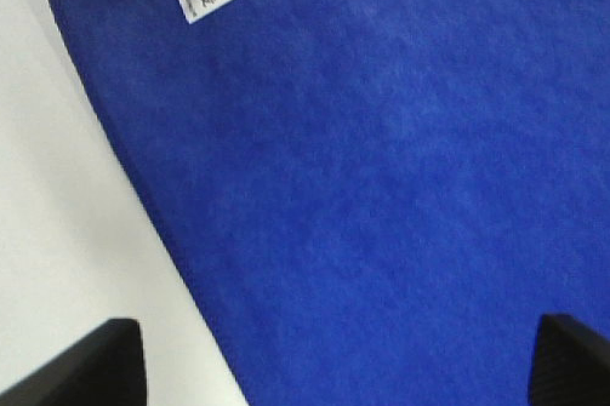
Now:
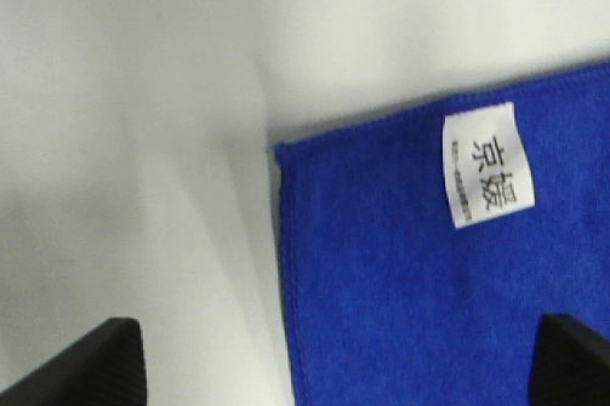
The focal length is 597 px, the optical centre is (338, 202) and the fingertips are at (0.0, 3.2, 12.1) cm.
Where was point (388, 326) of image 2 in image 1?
[168, 99]
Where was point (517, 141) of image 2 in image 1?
out of view
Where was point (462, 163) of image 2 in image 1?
out of view
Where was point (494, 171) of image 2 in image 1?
out of view
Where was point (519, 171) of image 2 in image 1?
out of view
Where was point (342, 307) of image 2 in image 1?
[131, 89]
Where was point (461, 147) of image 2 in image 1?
out of view
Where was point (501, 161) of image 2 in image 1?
out of view
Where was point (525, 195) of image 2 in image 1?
out of view
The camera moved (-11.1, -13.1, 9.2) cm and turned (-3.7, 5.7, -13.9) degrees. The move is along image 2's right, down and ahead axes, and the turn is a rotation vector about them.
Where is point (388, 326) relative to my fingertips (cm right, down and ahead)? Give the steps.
In image 1: (168, 99)
Lens distortion: small
Without the rotation = (168, 99) rotated by (3.7, -5.7, 13.9) degrees = (135, 8)
Shift in y = 8 - 326 = -318 px
Pixels from centre = 8 - 202 = -194 px
Depth = (focal length * move down - pixels from centre * move ahead) / shift = (597 * (-13.1) - (-194) * 9.2) / (-318) = (-7820.7 - (-1784.8)) / (-318) = -6035.9 / (-318) = 19.0 cm
Right of the camera = (x - centre x) * depth / focal length = (388 - 338) * 19.0 / 597 = 1.6 cm
Down from the camera = (y - centre y) * depth / focal length = (326 - 202) * 19.0 / 597 = 3.9 cm
From the fingertips = (right, down, depth) - fingertips = (1.6, 3.9, 19.0) - (0.0, 3.2, 12.1) = (1.6, 0.7, 6.9) cm
Between the fingers? no
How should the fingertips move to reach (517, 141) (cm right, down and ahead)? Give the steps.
In image 1: out of view, so can't triangulate
Depth ~ 18.9 cm
Right of the camera = (x - centre x) * depth / focal length = (517 - 338) * 18.9 / 597 = 5.7 cm
Down from the camera = (y - centre y) * depth / focal length = (141 - 202) * 18.9 / 597 = -1.9 cm
From the fingertips = (right, down, depth) - fingertips = (5.7, -1.9, 18.9) - (0.0, 3.2, 12.1) = (5.7, -5.1, 6.8) cm
Between the fingers? no
